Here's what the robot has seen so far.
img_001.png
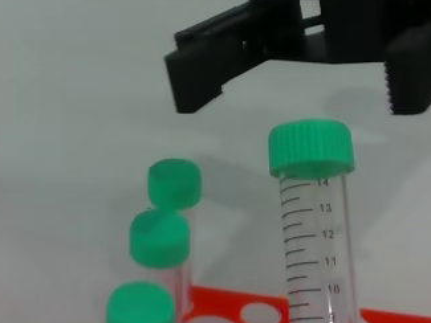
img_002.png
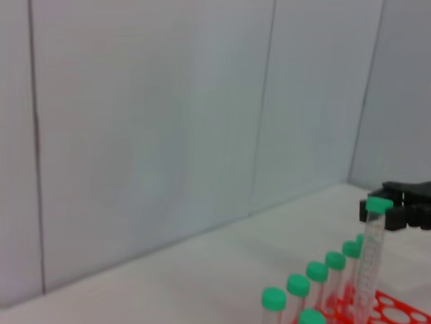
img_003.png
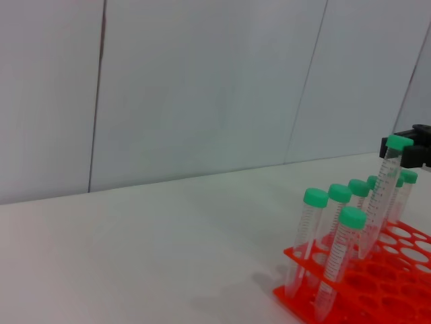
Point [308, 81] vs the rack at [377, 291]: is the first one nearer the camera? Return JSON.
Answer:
{"answer": false}
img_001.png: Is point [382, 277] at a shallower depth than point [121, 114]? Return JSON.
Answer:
{"answer": true}
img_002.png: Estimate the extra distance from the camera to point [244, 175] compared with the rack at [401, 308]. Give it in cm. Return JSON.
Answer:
{"answer_cm": 28}
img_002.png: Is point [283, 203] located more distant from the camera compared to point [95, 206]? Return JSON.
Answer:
{"answer": true}
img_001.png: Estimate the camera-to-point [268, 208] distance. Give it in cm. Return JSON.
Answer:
{"answer_cm": 50}
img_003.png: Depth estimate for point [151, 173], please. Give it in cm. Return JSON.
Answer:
{"answer_cm": 61}
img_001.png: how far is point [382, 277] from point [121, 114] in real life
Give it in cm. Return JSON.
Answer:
{"answer_cm": 22}
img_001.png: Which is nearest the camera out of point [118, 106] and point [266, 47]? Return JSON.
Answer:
{"answer": "point [266, 47]"}
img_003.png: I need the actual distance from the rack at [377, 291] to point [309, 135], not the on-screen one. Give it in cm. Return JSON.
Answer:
{"answer_cm": 49}
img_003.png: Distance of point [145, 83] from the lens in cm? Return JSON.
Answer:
{"answer_cm": 54}
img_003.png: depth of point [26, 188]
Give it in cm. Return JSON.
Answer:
{"answer_cm": 50}
